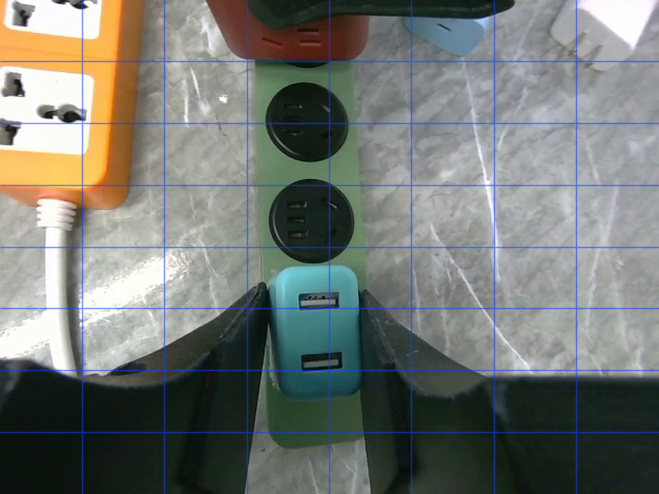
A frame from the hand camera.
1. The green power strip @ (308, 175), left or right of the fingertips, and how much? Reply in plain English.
It's 0.3 cm left.
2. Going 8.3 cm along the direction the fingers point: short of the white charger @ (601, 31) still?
Yes
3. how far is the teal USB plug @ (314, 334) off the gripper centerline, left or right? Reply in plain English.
Close to 0.2 cm right.
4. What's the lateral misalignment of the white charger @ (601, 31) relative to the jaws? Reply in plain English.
Just about 16.4 cm right.
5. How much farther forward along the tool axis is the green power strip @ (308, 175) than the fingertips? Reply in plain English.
5.5 cm in the pointing direction.
